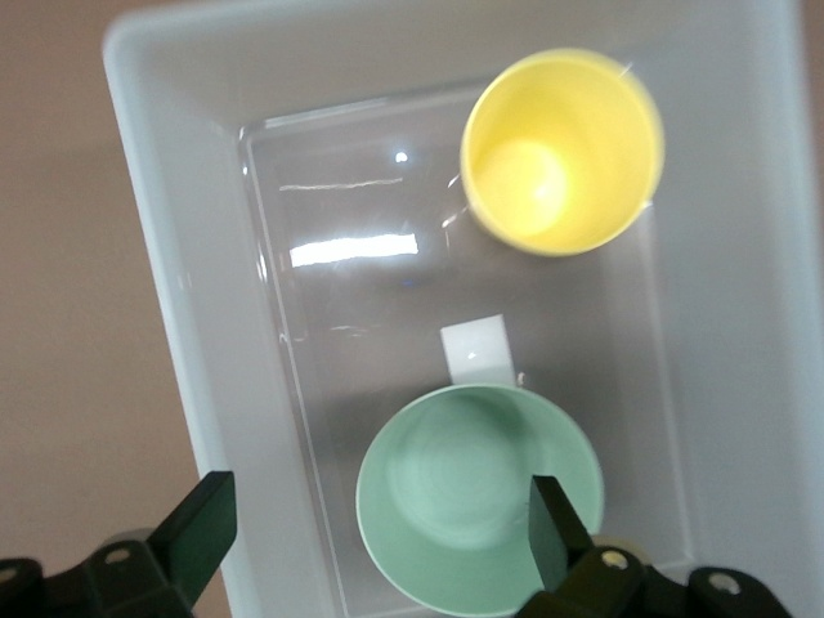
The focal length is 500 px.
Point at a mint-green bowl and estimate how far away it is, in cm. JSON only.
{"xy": [478, 496], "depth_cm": 29.1}
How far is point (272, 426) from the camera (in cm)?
25.8
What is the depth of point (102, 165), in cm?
27.7
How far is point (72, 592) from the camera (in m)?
0.100
